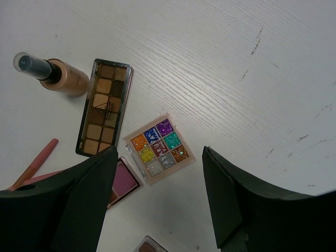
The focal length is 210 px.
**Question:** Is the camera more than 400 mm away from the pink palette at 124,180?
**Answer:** No

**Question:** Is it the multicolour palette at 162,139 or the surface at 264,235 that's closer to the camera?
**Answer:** The surface at 264,235

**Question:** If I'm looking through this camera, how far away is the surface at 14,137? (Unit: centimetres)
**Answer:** 29.1 cm

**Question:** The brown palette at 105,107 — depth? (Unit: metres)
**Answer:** 0.272 m

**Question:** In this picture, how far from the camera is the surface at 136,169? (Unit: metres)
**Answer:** 0.273 m

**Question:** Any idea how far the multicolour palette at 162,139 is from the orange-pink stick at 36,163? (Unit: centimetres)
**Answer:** 18.0 cm

